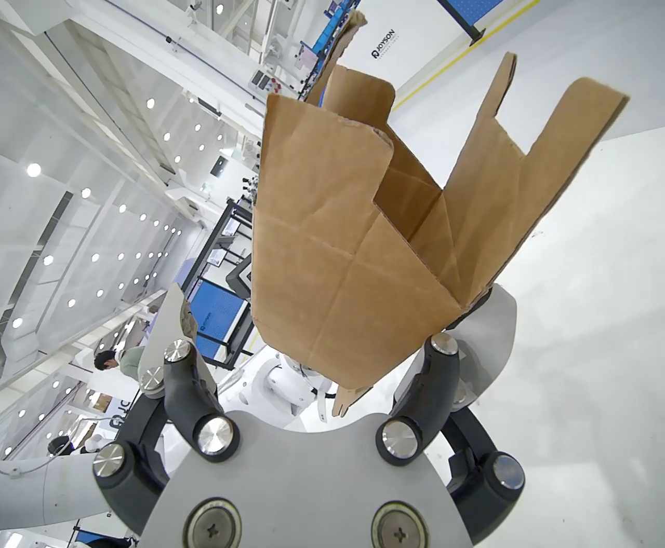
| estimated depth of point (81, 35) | 289cm. |
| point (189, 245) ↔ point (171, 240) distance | 44cm. |
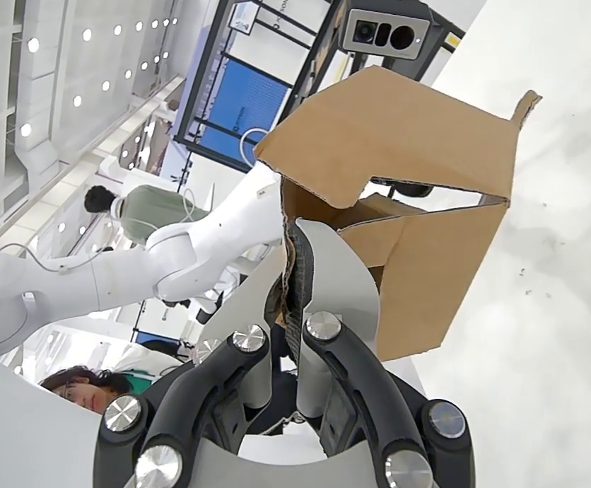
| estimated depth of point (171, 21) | 585cm. |
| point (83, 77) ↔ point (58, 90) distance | 55cm. |
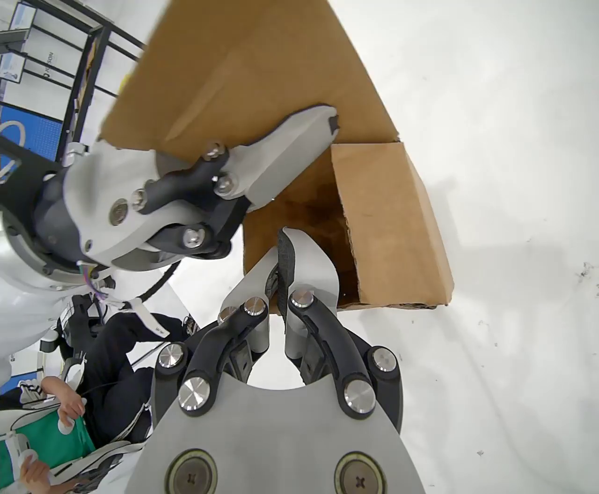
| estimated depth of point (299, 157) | 9cm. |
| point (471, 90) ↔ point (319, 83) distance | 17cm. |
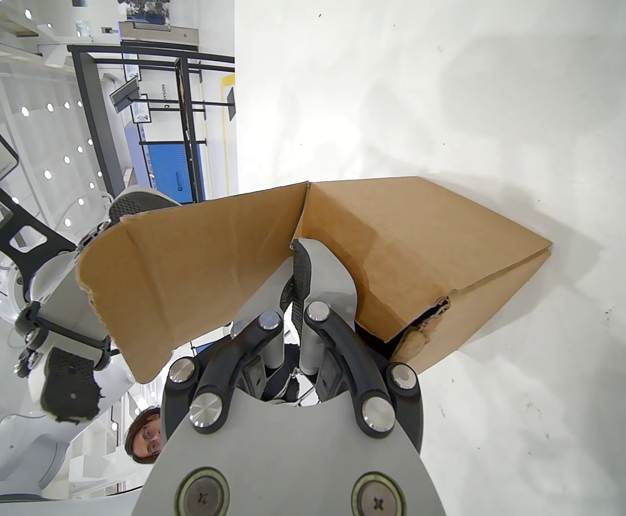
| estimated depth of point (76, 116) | 432cm. |
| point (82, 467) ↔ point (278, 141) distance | 496cm. |
